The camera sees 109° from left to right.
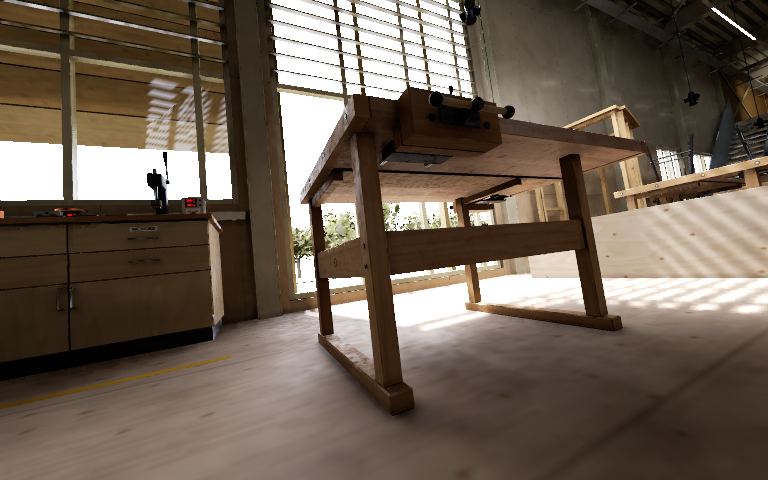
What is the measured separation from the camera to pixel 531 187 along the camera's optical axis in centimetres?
184.2

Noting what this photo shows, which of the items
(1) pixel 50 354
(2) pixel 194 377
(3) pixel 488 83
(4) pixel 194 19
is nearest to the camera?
(2) pixel 194 377

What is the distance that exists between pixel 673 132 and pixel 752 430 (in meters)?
10.230

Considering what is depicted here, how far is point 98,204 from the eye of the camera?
2.366 m

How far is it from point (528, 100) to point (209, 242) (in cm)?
541.6

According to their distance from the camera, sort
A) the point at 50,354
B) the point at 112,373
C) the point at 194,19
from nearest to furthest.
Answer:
the point at 112,373
the point at 50,354
the point at 194,19

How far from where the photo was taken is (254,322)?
250.3cm

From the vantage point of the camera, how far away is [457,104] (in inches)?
27.80

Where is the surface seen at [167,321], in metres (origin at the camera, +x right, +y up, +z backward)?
(-1.391, -0.524, -1.787)

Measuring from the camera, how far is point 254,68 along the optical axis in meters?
2.890

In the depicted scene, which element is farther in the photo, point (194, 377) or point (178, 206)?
point (178, 206)

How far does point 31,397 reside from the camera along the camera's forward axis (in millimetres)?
1185

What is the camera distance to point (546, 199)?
479.2 cm

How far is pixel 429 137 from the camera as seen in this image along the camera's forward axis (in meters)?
0.750

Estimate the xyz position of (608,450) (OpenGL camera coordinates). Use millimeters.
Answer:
(418, -392, -518)

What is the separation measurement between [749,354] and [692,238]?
1.909 metres

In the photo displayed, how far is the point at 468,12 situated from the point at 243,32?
2.273 meters

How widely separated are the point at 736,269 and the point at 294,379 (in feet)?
9.869

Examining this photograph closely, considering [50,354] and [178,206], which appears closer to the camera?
[50,354]

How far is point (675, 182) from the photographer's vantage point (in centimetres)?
249.4

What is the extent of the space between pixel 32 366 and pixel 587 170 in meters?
3.345

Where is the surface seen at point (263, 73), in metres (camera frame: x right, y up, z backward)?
(-1.315, 1.817, -3.035)
